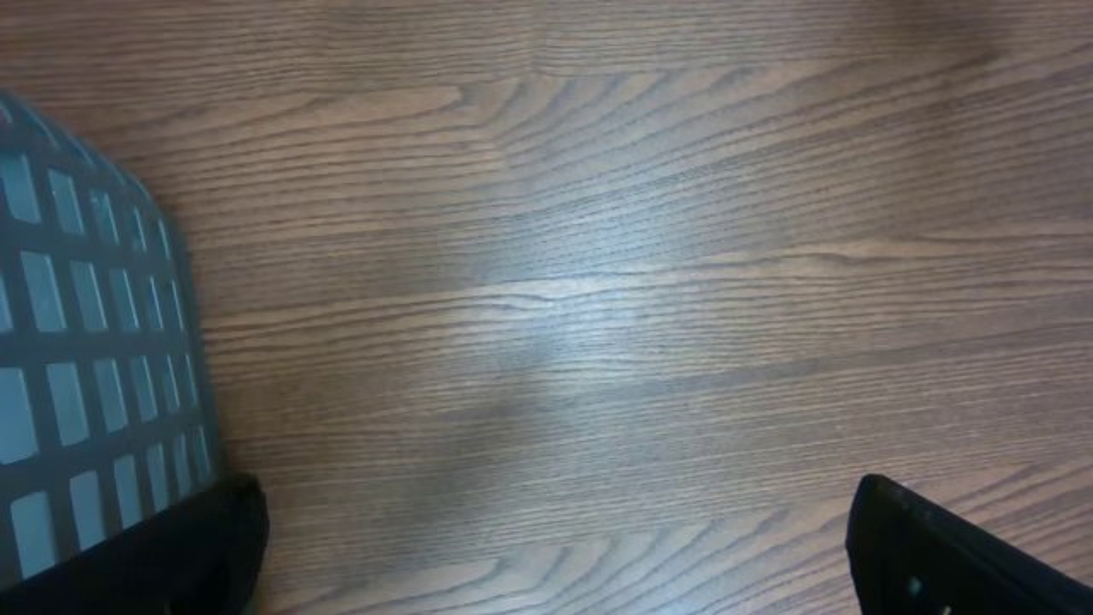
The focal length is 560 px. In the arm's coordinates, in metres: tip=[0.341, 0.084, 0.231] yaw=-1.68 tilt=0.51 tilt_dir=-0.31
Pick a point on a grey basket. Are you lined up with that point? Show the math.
Grey basket: pixel (108, 415)
Spot straight below the gripper: (502, 384)
Gap right in the image ≈ -0.146 m
Gap up in the image ≈ -0.002 m
Image right, in the arm's axes = (cos(yaw), sin(yaw)) = (cos(-1.68), sin(-1.68)) = (-0.109, -0.994)
Image up, in the arm's axes = (-sin(yaw), cos(yaw)) = (0.994, -0.109)
Move = gap right · image right + gap up · image up = -0.146 · (-0.109, -0.994) + (-0.002) · (0.994, -0.109) = (0.014, 0.145) m
Target = tip + move = (0.341, 0.084) + (0.014, 0.145) = (0.355, 0.229) m
Distance to move = √(0.014² + 0.145²) = 0.146 m
Lined up (within 0.02 m)? 0.146 ≥ 0.02, so no
